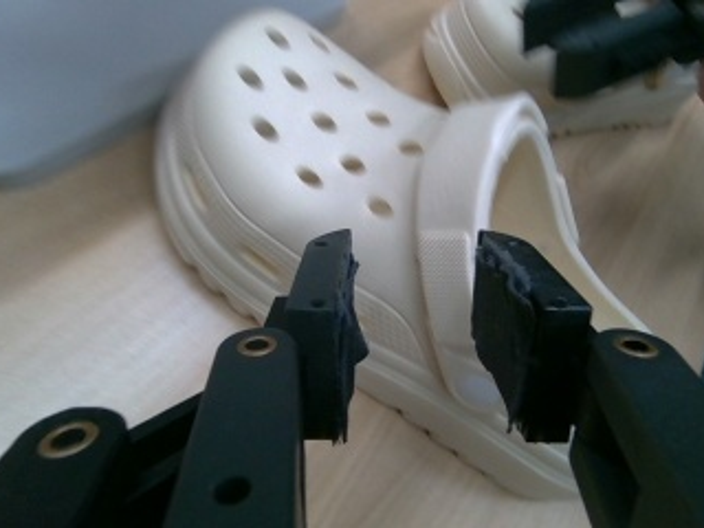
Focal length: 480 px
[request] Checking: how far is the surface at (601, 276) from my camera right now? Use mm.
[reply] 290 millimeters.
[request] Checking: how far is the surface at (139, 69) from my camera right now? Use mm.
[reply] 231 millimeters.
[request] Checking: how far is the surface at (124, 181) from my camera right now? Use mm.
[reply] 213 millimeters.
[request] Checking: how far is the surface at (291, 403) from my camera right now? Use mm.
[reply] 61 millimeters.
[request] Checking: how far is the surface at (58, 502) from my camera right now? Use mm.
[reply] 50 millimeters.
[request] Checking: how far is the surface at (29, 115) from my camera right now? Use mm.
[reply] 202 millimeters.
